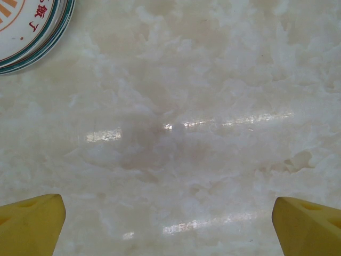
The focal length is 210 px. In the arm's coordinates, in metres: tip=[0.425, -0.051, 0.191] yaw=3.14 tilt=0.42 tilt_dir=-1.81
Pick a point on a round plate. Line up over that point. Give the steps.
Round plate: pixel (26, 21)
Where the gripper would land: (154, 149)
Error right in the image ≈ -0.133 m
Error up in the image ≈ 0.139 m
Image right, in the arm's axes = (cos(yaw), sin(yaw)) = (cos(3.14), sin(3.14)) = (-1.000, 0.002)
Image up, in the arm's axes = (-sin(yaw), cos(yaw)) = (-0.002, -1.000)
Move = error right × image right + error up × image up = -0.133 × (-1.000, 0.002) + 0.139 × (-0.002, -1.000) = (0.133, -0.139) m
New position = tip + move = (0.425, -0.051) + (0.133, -0.139) = (0.558, -0.190) m
Distance to move = √(0.133² + (-0.139)²) = 0.192 m
Lined up to begin with (within 0.02 m)? 0.192 ≥ 0.02, so no
